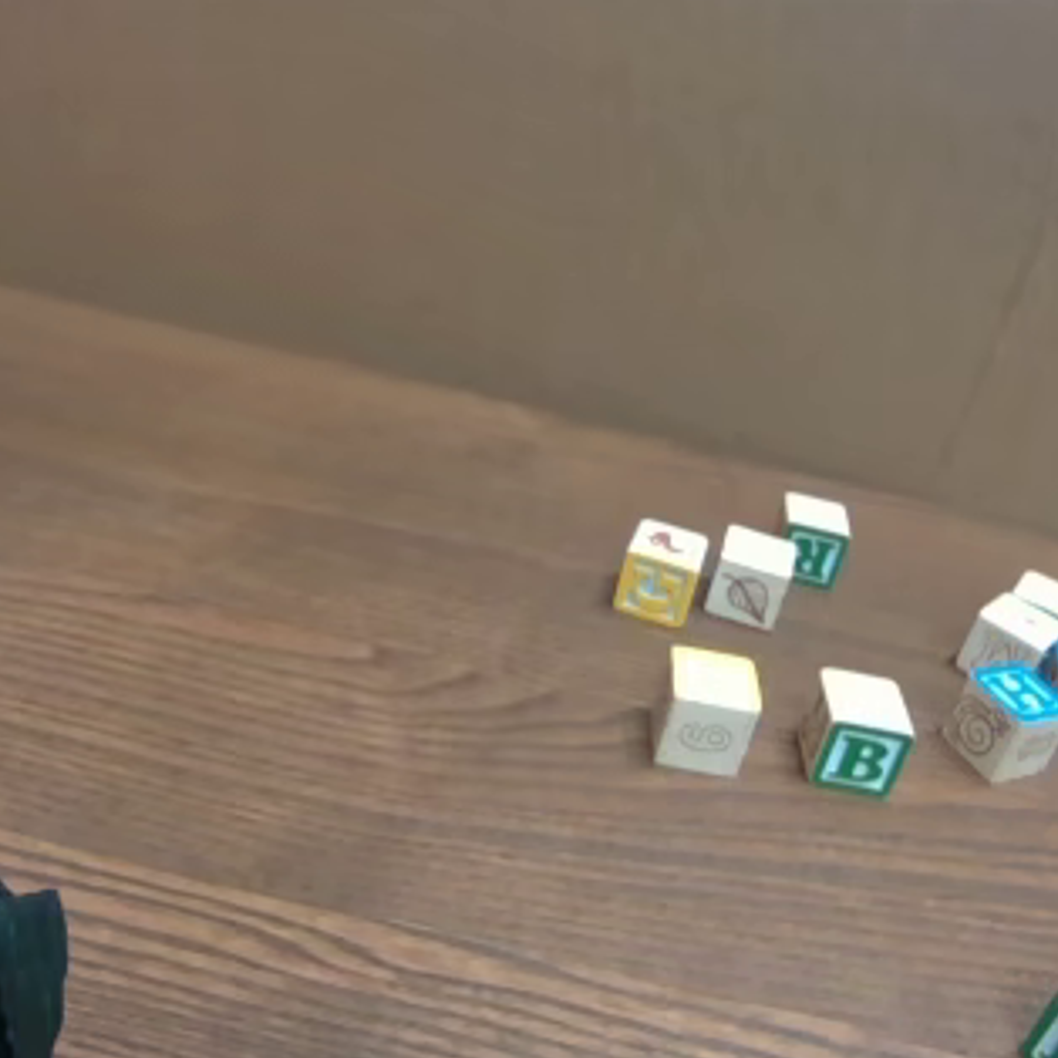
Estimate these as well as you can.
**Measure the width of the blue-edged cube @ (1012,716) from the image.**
around 4.1 cm

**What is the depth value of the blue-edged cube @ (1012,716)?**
around 40.5 cm

